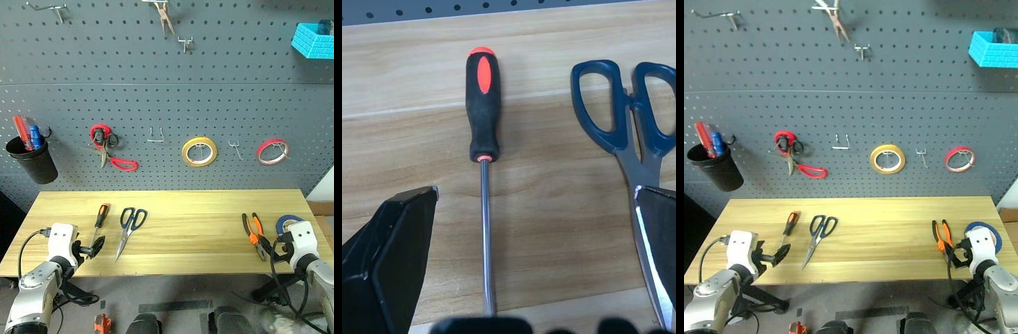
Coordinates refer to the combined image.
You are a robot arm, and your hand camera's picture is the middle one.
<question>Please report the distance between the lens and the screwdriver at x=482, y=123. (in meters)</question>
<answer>0.181</answer>
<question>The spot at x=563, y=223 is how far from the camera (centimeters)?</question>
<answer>16.8</answer>
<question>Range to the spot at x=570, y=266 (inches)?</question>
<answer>6.2</answer>
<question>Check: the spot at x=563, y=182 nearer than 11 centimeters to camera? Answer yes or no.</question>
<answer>No.</answer>
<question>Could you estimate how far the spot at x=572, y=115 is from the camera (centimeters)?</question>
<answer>20.2</answer>
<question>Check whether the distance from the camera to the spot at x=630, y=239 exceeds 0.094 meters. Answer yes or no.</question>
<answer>Yes.</answer>
